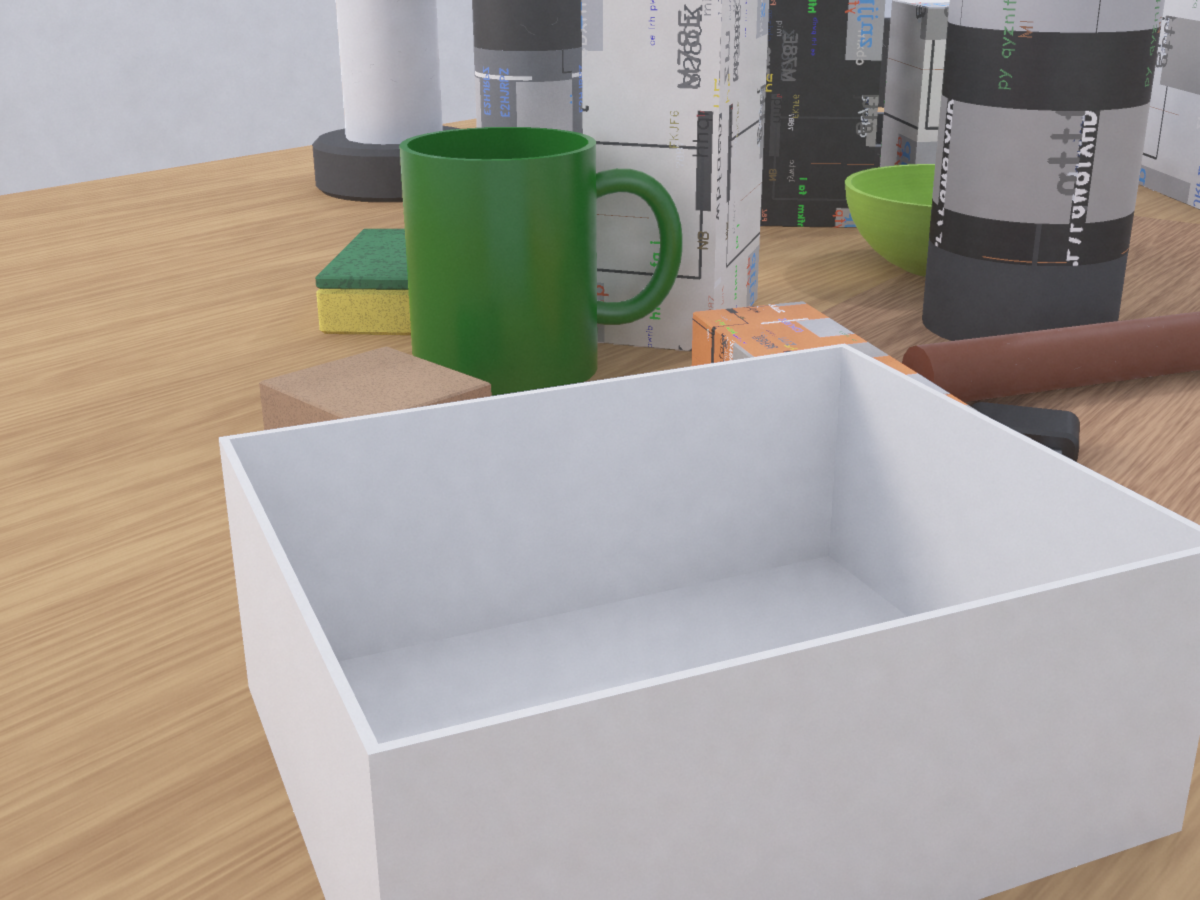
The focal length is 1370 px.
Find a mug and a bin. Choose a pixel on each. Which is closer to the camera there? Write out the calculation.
Mug: pixel (517, 253), depth ≈ 53.4 cm
Bin: pixel (694, 570), depth ≈ 39.9 cm
Depths: 39.9 < 53.4
Answer: bin
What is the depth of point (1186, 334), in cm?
56.0
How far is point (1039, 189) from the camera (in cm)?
57.6
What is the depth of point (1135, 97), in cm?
56.9
